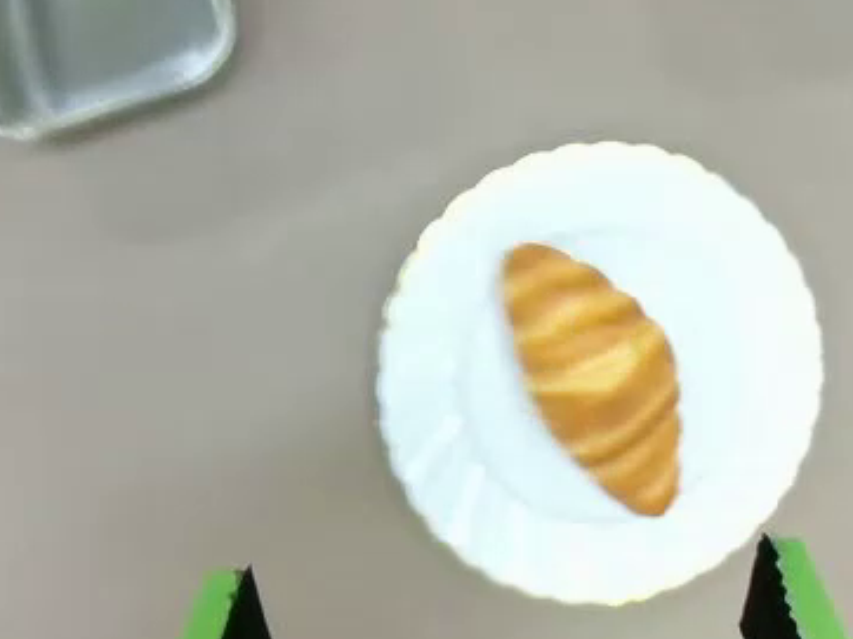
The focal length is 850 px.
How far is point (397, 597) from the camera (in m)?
0.425
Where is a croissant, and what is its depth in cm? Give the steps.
Position in the image: (597, 359)
Edge pixels: (536, 243), (668, 506)
Size in the image = √((668 − 536)² + (506 − 243)²) = 294 px
True size ≈ 14.2 cm
Depth = focal length × true size / size in the image = 850 × 14.2 / 294 = 41.1 cm
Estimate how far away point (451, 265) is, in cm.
40.0
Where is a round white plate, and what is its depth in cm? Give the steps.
Position in the image: (644, 215)
Edge pixels: (599, 145), (599, 602)
Size in the image = 602 − 145 = 457 px
True size ≈ 22.7 cm
Depth = focal length × true size / size in the image = 850 × 22.7 / 457 = 42.2 cm
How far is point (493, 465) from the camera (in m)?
0.410
